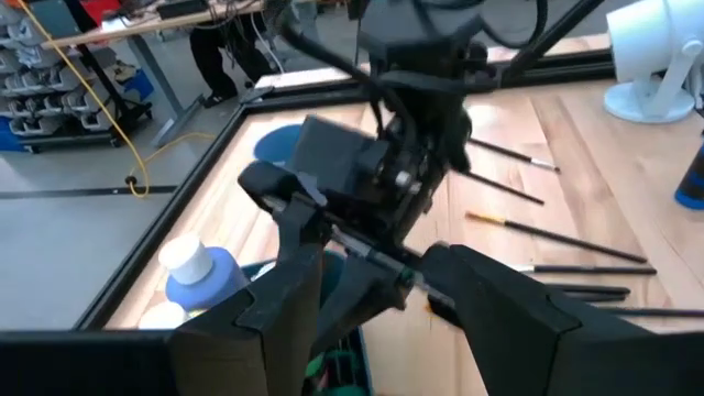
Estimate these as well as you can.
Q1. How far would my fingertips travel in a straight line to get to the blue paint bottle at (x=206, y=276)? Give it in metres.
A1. 0.171

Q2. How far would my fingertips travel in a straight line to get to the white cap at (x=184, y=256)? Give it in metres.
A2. 0.166

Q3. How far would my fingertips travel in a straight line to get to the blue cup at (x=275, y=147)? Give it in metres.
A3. 0.359

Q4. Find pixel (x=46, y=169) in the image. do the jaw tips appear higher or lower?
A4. lower

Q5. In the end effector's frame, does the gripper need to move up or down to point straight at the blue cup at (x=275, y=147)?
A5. down

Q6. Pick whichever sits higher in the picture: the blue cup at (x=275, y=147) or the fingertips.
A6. the blue cup at (x=275, y=147)

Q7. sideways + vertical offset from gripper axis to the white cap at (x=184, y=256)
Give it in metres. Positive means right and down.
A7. [-0.119, 0.055]

